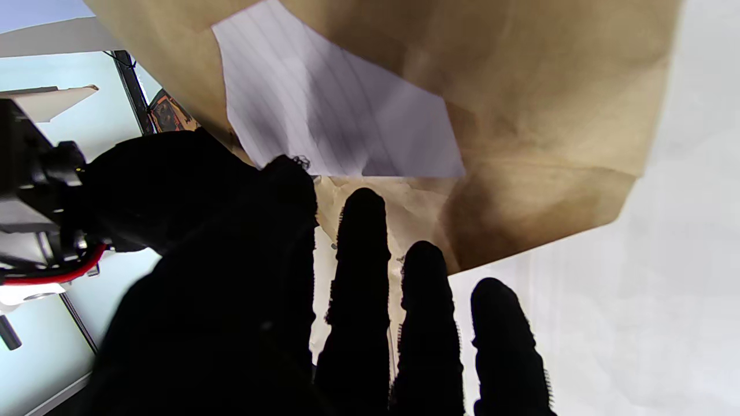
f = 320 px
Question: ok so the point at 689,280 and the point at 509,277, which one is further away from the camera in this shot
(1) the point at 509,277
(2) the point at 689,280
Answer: (1) the point at 509,277

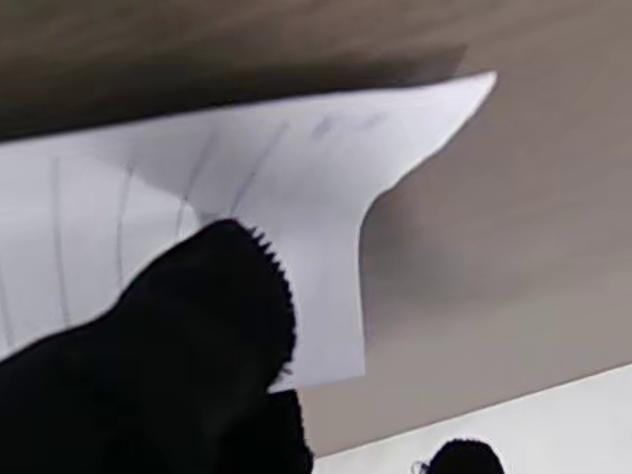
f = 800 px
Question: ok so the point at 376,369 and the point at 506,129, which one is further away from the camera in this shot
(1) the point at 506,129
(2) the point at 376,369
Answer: (2) the point at 376,369

